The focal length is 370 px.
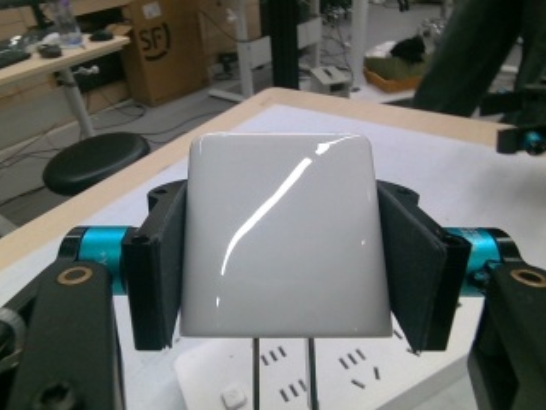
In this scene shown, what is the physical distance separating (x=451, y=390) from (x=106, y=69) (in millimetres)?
2740

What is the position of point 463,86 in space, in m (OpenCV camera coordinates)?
(0.672, -0.422, 1.362)

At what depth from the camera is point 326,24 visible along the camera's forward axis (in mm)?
3231

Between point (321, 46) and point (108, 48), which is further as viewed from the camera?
point (321, 46)

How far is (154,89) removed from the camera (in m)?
2.507

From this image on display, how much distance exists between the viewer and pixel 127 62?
245.9 centimetres

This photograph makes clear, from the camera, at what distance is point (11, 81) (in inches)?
43.81

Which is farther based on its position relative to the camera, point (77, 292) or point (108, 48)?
point (108, 48)

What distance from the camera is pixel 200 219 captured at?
0.270 feet

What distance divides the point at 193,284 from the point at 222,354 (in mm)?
175

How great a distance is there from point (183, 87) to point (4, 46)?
1.405 m

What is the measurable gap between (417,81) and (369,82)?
280 mm

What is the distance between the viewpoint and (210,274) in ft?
0.270

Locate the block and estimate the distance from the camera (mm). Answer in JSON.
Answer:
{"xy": [280, 234], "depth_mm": 82}

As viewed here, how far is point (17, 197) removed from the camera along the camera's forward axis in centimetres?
172.6

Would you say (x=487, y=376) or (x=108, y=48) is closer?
(x=487, y=376)

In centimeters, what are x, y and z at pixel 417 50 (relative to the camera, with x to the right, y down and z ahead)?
(82.4, -89.0, 218.8)

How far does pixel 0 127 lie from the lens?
4.968 ft
